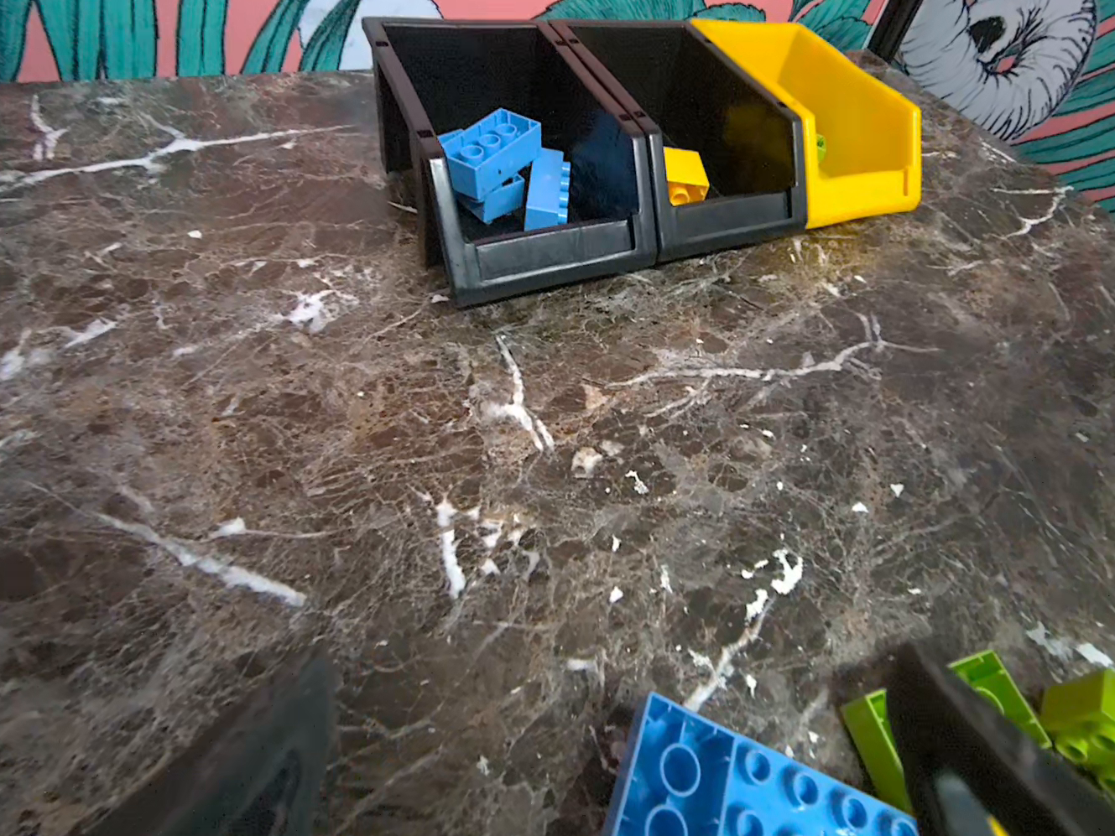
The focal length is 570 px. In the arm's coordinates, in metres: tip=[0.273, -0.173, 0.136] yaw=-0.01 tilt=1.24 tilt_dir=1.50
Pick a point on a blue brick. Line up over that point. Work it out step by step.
Blue brick: pixel (551, 169)
Where the gripper would land: (530, 807)
Gap right in the image ≈ -0.016 m, ignoring height (the point only appears right of the landing spot because of the viewpoint)
Gap up in the image ≈ 0.296 m
Image right, in the arm's axes = (cos(yaw), sin(yaw)) = (cos(-0.01), sin(-0.01)) = (1.000, -0.010)
Image up, in the arm's axes = (-sin(yaw), cos(yaw)) = (0.010, 1.000)
Move = gap right * image right + gap up * image up = -0.016 * (1.000, -0.010) + 0.296 * (0.010, 1.000) = (-0.013, 0.296) m
Target = tip + move = (0.273, -0.173) + (-0.013, 0.296) = (0.260, 0.123) m
Distance to move = sqrt((-0.013)^2 + 0.296^2) = 0.296 m
Lined up before the move (within 0.02 m)? 0.296 >= 0.02, so no
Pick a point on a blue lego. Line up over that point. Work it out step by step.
Blue lego: pixel (496, 145)
Where the gripper would land: (530, 807)
Gap right in the image ≈ -0.050 m
Gap up in the image ≈ 0.288 m
Image right, in the arm's axes = (cos(yaw), sin(yaw)) = (cos(-0.01), sin(-0.01)) = (1.000, -0.010)
Image up, in the arm's axes = (-sin(yaw), cos(yaw)) = (0.010, 1.000)
Move = gap right * image right + gap up * image up = -0.050 * (1.000, -0.010) + 0.288 * (0.010, 1.000) = (-0.047, 0.288) m
Target = tip + move = (0.273, -0.173) + (-0.047, 0.288) = (0.226, 0.115) m
Distance to move = sqrt((-0.047)^2 + 0.288^2) = 0.292 m
Lined up before the move (within 0.02 m)? 0.292 >= 0.02, so no
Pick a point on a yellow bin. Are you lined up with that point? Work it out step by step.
Yellow bin: pixel (870, 187)
Where the gripper would land: (530, 807)
Gap right in the image ≈ 0.212 m
Gap up in the image ≈ 0.334 m
Image right, in the arm's axes = (cos(yaw), sin(yaw)) = (cos(-0.01), sin(-0.01)) = (1.000, -0.010)
Image up, in the arm's axes = (-sin(yaw), cos(yaw)) = (0.010, 1.000)
Move = gap right * image right + gap up * image up = 0.212 * (1.000, -0.010) + 0.334 * (0.010, 1.000) = (0.215, 0.332) m
Target = tip + move = (0.273, -0.173) + (0.215, 0.332) = (0.488, 0.159) m
Distance to move = sqrt(0.215^2 + 0.332^2) = 0.396 m
Lined up (within 0.02 m)? 0.396 >= 0.02, so no
